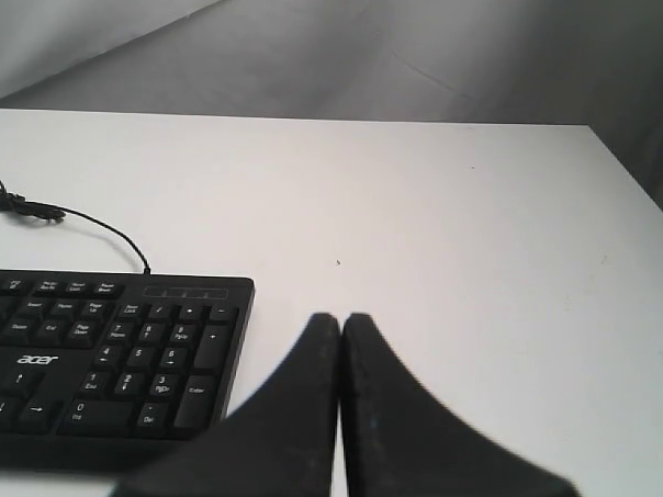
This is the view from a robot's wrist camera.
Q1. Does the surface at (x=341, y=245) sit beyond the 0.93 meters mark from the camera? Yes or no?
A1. no

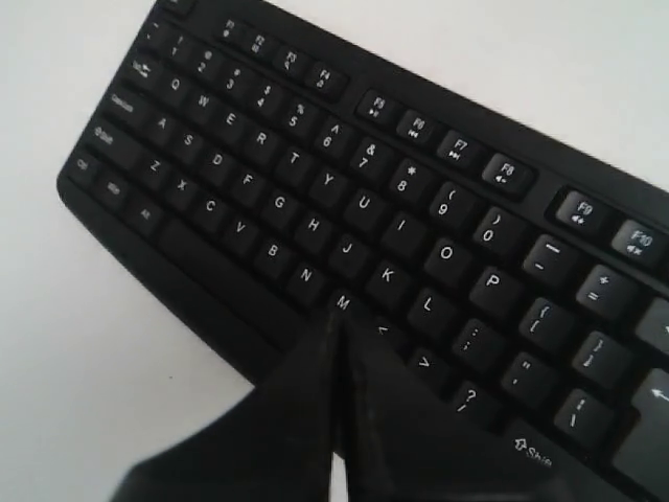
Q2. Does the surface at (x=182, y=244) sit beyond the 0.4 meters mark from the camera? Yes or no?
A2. no

